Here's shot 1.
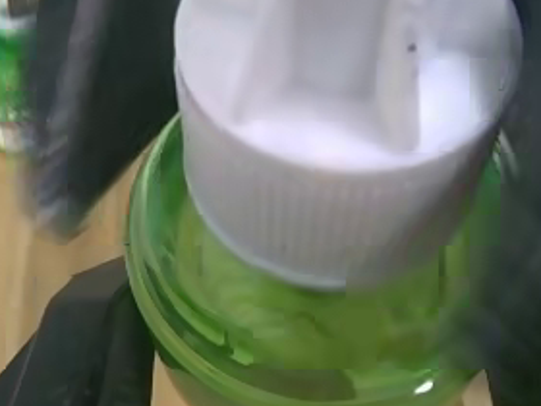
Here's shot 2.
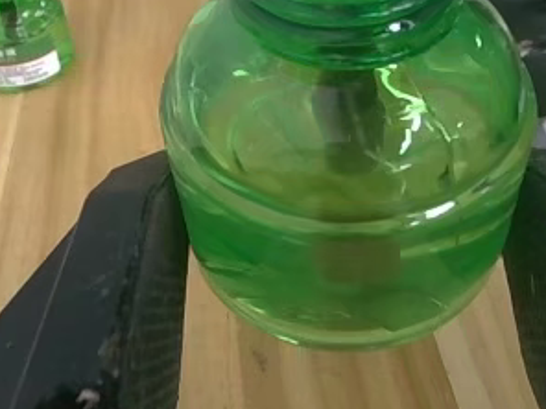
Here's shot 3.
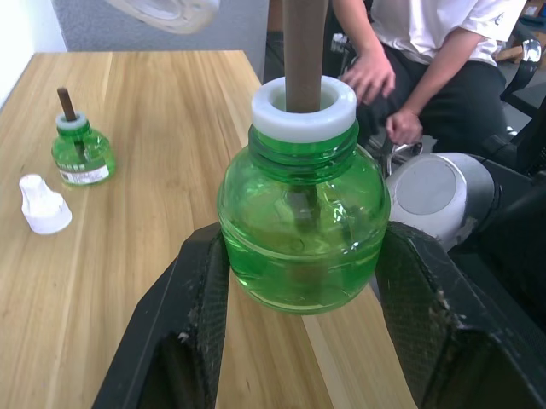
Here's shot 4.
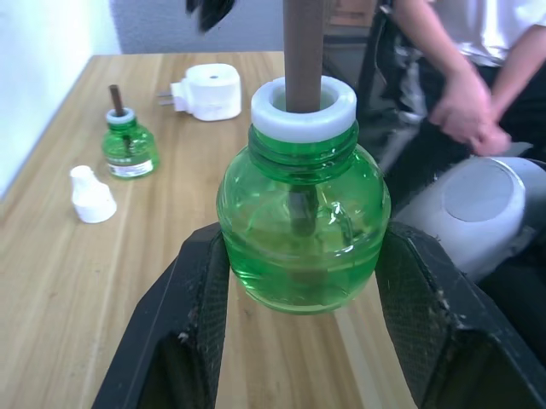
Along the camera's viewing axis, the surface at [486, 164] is 31 centimeters out.
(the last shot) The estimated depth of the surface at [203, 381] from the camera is 6 centimeters.
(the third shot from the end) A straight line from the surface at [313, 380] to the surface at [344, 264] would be 14 centimeters long.
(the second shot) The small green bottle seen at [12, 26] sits 28 centimeters from the camera.
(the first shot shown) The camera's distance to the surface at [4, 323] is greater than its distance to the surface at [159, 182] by 17 centimeters.
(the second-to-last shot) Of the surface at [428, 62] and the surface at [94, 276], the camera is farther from the surface at [428, 62].
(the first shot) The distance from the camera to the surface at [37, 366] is 7 centimeters.
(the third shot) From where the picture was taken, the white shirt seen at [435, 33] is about 90 centimeters away.
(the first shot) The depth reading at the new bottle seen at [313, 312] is 7 centimeters.
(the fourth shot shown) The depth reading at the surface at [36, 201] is 26 centimeters.
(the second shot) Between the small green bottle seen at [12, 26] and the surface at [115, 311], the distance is 25 centimeters.
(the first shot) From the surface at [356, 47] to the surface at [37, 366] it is 4 centimeters.
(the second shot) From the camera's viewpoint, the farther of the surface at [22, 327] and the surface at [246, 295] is the surface at [246, 295].
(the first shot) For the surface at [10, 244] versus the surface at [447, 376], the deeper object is the surface at [10, 244].
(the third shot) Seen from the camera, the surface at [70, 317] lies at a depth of 19 centimeters.
